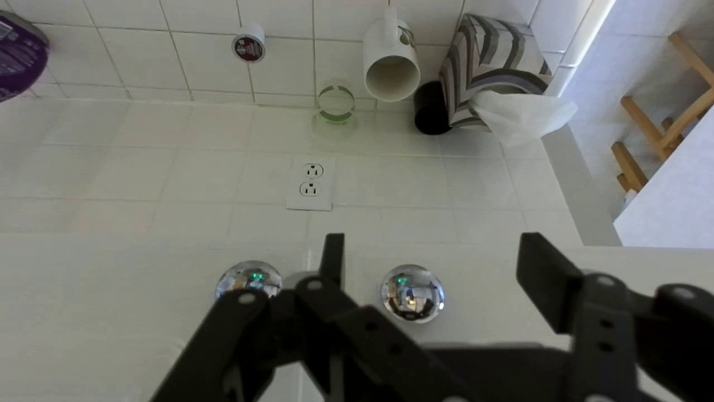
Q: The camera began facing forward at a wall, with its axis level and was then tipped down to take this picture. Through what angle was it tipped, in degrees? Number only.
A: 37
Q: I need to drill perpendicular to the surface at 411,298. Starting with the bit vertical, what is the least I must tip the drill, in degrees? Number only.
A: 73
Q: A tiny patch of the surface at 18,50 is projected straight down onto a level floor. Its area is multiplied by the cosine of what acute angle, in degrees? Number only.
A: 86
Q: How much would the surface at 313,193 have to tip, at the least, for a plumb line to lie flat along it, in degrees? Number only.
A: 1
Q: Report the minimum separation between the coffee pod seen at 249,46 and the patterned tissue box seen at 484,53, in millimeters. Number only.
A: 277
